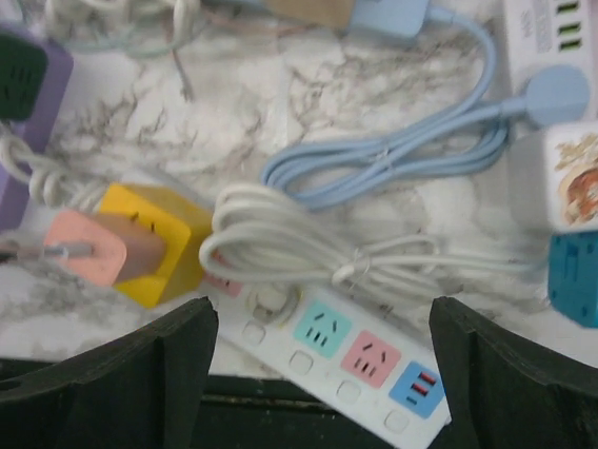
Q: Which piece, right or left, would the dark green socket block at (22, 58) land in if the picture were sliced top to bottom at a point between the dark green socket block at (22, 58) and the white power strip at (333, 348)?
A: Left
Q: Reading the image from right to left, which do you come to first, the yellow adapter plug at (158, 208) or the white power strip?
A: The white power strip
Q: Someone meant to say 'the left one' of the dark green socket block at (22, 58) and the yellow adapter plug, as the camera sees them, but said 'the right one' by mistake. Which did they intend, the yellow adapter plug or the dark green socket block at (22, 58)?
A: The dark green socket block
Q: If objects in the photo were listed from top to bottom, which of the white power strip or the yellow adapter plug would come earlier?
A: The yellow adapter plug
